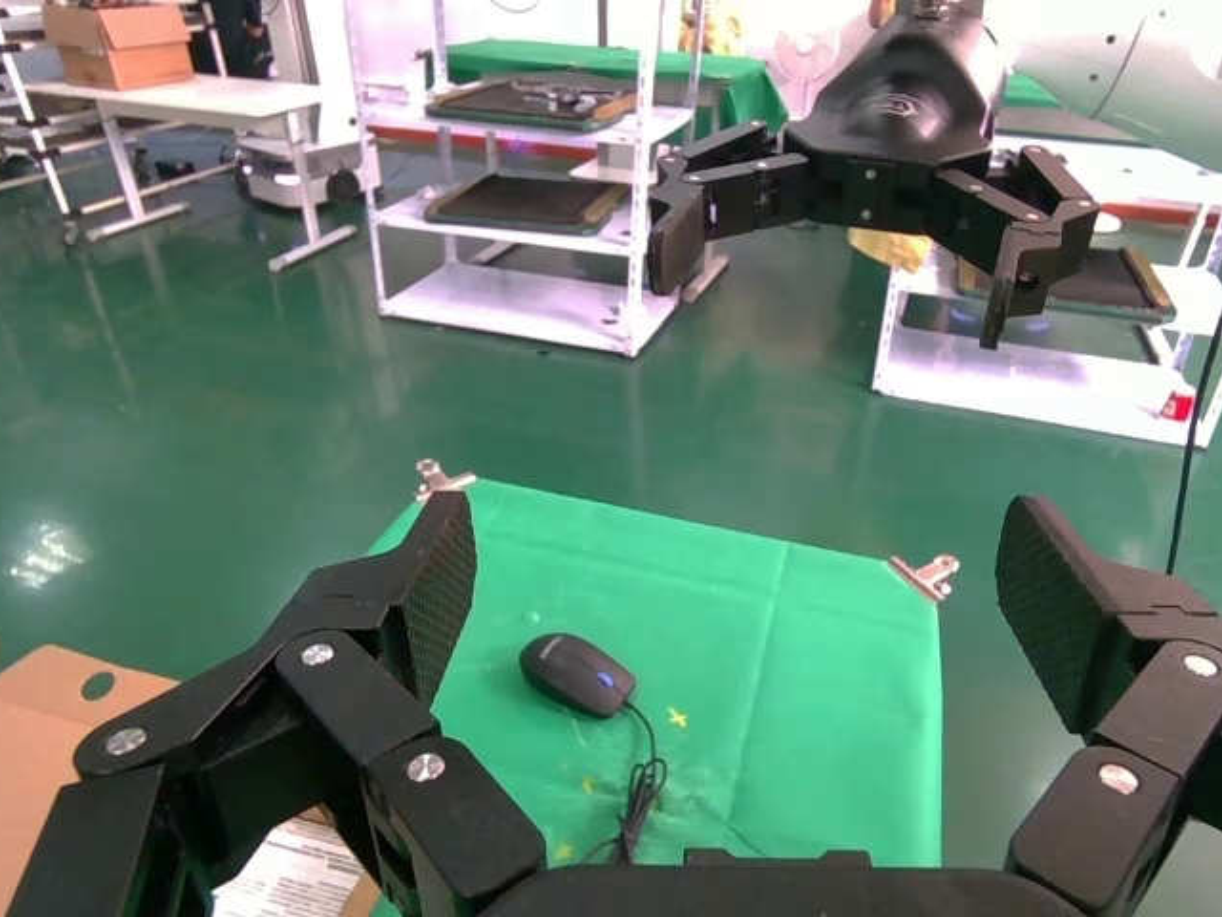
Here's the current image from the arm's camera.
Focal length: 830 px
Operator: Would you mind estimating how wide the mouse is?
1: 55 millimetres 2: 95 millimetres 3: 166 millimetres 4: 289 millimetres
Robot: 1: 55 millimetres
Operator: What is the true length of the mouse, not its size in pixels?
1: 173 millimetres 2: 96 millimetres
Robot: 2: 96 millimetres
